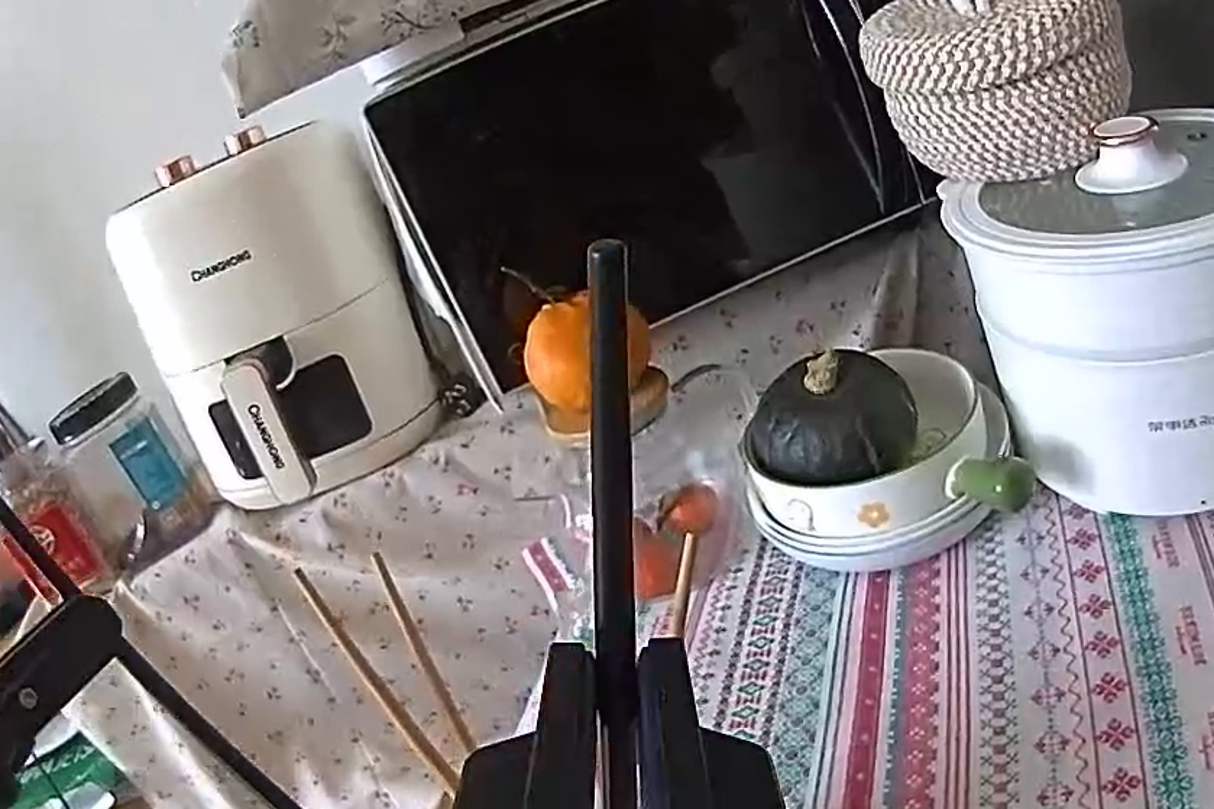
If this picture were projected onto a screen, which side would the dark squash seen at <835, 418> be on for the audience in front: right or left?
Right
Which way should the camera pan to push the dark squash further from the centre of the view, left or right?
Left
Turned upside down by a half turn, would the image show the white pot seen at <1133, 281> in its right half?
No
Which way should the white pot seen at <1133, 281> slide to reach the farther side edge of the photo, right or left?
Left
